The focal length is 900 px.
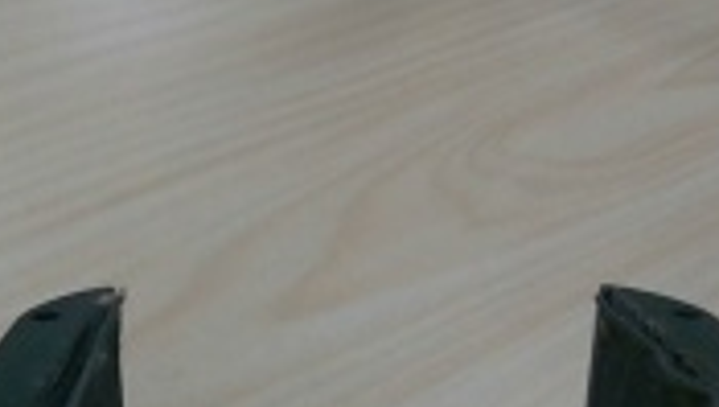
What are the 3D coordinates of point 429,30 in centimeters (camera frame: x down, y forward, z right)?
(-5.4, 29.4, 2.1)

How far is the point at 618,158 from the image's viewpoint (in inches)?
9.75

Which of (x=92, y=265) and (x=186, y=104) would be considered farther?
(x=186, y=104)

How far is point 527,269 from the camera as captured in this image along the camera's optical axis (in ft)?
0.674

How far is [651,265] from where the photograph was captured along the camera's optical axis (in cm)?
21.3

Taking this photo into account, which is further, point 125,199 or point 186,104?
point 186,104

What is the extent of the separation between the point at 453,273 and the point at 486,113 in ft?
0.237

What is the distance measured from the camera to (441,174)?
231mm

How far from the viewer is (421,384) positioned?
0.565ft

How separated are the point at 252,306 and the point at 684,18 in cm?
21.3

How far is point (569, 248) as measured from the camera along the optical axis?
0.213 metres

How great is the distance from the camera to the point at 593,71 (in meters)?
0.286

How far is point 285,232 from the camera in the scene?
20.3 centimetres

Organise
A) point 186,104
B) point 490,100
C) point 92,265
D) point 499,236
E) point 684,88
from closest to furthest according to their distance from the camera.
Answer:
point 92,265, point 499,236, point 186,104, point 490,100, point 684,88

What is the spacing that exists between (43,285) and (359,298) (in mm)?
66

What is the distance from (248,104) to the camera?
245mm

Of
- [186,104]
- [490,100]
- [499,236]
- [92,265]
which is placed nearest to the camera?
[92,265]

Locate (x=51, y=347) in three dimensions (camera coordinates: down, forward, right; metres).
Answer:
(0.014, 0.083, -0.030)

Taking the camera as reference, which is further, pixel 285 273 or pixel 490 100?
pixel 490 100

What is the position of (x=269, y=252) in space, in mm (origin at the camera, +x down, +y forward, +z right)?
(11, 197, -20)

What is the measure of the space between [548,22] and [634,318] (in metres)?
0.228

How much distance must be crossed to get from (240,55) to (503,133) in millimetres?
80

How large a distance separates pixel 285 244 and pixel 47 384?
0.125 metres
